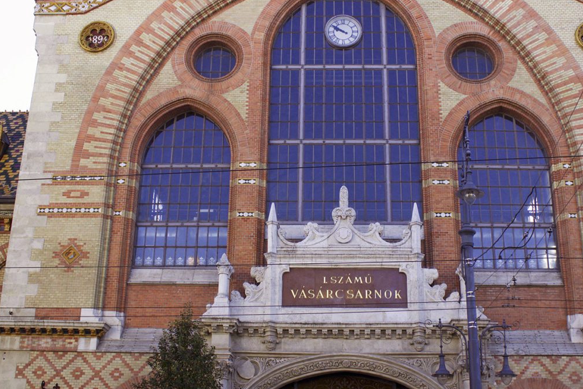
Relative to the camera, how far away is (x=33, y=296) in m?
25.2

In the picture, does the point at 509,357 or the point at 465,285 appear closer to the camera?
the point at 465,285

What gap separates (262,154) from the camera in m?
26.5

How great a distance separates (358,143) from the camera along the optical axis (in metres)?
26.8

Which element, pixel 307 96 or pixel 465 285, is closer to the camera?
pixel 465 285

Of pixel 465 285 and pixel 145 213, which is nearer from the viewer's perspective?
pixel 465 285

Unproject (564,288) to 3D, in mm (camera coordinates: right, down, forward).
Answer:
(7850, 2711, 24850)

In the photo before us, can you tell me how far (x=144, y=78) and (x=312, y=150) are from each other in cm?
570

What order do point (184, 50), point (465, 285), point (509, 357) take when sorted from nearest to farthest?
point (465, 285) → point (509, 357) → point (184, 50)

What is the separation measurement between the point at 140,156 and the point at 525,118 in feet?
39.1

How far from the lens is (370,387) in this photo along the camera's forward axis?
946 inches

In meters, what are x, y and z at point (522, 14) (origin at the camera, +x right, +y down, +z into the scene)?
(7.32, -5.70, 27.32)

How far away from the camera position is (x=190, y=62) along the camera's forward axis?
27943mm

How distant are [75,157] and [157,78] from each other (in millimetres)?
3522

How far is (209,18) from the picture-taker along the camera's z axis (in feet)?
92.9

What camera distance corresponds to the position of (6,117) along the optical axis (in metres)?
35.8

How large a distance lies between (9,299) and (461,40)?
51.2 feet

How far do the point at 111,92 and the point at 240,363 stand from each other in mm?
9414

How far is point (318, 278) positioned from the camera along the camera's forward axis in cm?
2402

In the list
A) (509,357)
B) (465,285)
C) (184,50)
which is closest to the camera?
(465,285)

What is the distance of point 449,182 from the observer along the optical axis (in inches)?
1007

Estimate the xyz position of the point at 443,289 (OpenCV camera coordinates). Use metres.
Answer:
(4.08, 2.57, 23.46)

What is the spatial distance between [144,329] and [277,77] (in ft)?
29.0
